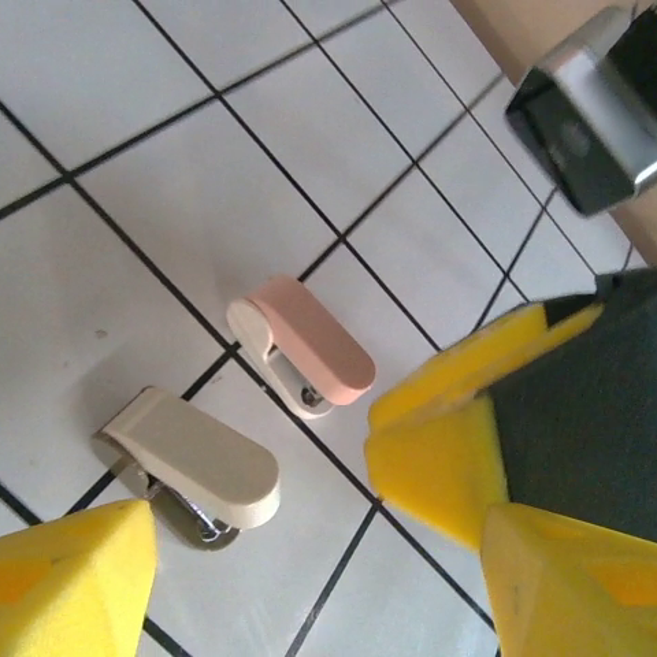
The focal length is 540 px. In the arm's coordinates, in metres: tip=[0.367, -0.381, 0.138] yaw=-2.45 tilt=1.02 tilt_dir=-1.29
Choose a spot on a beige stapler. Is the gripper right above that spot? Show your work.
Beige stapler: pixel (211, 479)
Where the gripper would land: (121, 553)
Gap right in the picture ≈ 0.014 m
Gap up in the picture ≈ 0.021 m
Picture right, in the arm's axes = (cos(yaw), sin(yaw)) = (cos(-2.45), sin(-2.45)) = (-0.770, -0.638)
Picture up, in the arm's axes = (-sin(yaw), cos(yaw)) = (0.638, -0.770)
Move = gap right × picture right + gap up × picture up = 0.014 × (-0.770, -0.638) + 0.021 × (0.638, -0.770) = (0.003, -0.025) m
Goal = tip + move = (0.367, -0.381) + (0.003, -0.025) = (0.370, -0.406) m
Distance to move = √(0.003² + (-0.025)²) = 0.025 m
Lined up (within 0.02 m)? 0.025 ≥ 0.02, so no
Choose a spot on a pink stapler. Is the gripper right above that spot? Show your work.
Pink stapler: pixel (303, 352)
Where the gripper would land: (121, 553)
Gap right in the picture ≈ 0.054 m
Gap up in the picture ≈ 0.078 m
Picture right, in the arm's axes = (cos(yaw), sin(yaw)) = (cos(-2.45), sin(-2.45)) = (-0.770, -0.638)
Picture up, in the arm's axes = (-sin(yaw), cos(yaw)) = (0.638, -0.770)
Move = gap right × picture right + gap up × picture up = 0.054 × (-0.770, -0.638) + 0.078 × (0.638, -0.770) = (0.008, -0.095) m
Goal = tip + move = (0.367, -0.381) + (0.008, -0.095) = (0.375, -0.476) m
Distance to move = √(0.008² + (-0.095)²) = 0.095 m
Lined up (within 0.02 m)? 0.095 ≥ 0.02, so no
